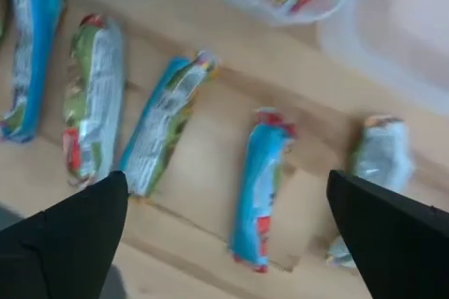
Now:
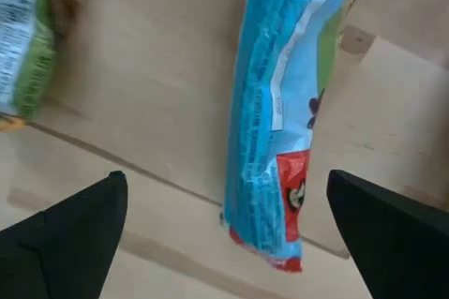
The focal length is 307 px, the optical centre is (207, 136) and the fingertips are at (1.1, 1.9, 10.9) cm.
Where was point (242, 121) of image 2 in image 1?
[243, 202]
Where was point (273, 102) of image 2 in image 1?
[255, 195]
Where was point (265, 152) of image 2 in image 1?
[252, 216]
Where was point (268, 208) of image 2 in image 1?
[253, 241]
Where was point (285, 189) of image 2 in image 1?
[260, 232]
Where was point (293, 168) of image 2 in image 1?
[264, 223]
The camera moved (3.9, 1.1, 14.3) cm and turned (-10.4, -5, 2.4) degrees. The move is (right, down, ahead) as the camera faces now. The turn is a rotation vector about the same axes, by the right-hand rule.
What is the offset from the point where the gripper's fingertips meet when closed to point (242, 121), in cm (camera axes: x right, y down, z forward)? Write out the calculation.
In image 1: (243, 202)
Lens distortion: small
Corrected for the turn = (243, 202) rotated by (10.4, 5, -2.4) degrees = (271, 144)
Parallax in x = 271 - 242 = 29 px
Pixels from centre = 271 - 207 = 64 px
Depth = (focal length × move right - pixels from centre × move ahead) / parallax = (307 × 3.9 - 64 × 14.3) / 29 = (1197.3 - 915.2) / 29 = 282.1 / 29 = 9.7 cm
Right of the camera = (x - centre x) × depth / focal length = (242 - 207) × 9.7 / 307 = 1.1 cm
Down from the camera = (y - centre y) × depth / focal length = (121 - 136) × 9.7 / 307 = -0.5 cm
Offset = (right, down, depth) - fingertips = (1.1, -0.5, 9.7) - (1.1, 1.9, 10.9) = (0.0, -2.4, -1.2) cm
Is that point where the fingertips would close? no
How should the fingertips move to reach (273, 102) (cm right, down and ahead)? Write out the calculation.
In image 1: (255, 195)
Lens distortion: small
Corrected for the turn = (255, 195) rotated by (10.4, 5, -2.4) degrees = (283, 136)
Parallax in y = 136 - 102 = 34 px
Pixels from centre = 136 - 136 = 0 px
Depth = (focal length × move down - pixels from centre × move ahead) / parallax = (307 × 1.1 - 0 × 14.3) / 34 = (337.7 - 0) / 34 = 337.7 / 34 = 9.9 cm
Right of the camera = (x - centre x) × depth / focal length = (273 - 207) × 9.9 / 307 = 2.1 cm
Down from the camera = (y - centre y) × depth / focal length = (102 - 136) × 9.9 / 307 = -1.1 cm
Offset = (right, down, depth) - fingertips = (2.1, -1.1, 9.9) - (1.1, 1.9, 10.9) = (1.0, -3.0, -1.0) cm
Is that point where the fingertips would close? no
